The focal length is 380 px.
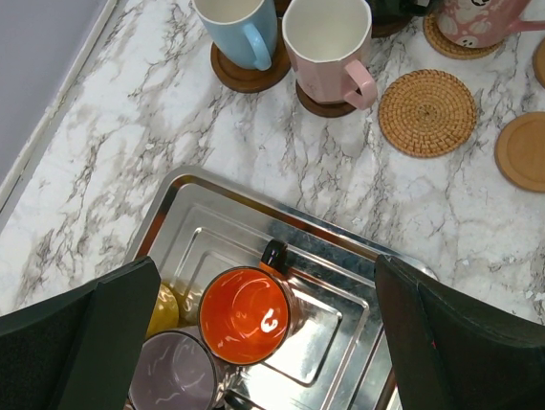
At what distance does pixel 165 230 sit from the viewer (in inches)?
18.36

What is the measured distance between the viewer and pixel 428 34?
44.8 cm

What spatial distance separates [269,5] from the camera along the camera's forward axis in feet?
1.280

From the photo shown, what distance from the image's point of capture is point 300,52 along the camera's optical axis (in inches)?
14.65

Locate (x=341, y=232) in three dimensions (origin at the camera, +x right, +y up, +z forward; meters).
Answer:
(0.078, -0.031, 0.420)

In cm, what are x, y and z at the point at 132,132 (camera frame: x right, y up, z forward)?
(-18.7, 9.6, 50.7)

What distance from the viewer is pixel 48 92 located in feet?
1.791

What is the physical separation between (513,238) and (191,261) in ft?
1.182

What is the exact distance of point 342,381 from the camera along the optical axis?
0.389 meters

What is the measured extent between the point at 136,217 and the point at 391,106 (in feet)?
1.120

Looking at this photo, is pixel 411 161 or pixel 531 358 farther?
pixel 411 161

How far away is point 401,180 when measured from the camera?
42.2cm

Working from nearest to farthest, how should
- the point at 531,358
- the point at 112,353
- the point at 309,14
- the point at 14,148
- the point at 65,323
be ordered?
the point at 531,358 < the point at 65,323 < the point at 112,353 < the point at 309,14 < the point at 14,148

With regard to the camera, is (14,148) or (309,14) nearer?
(309,14)

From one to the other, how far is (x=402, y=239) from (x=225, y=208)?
20.8cm

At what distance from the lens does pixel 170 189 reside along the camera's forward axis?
47.1 centimetres

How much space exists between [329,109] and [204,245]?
0.726 feet
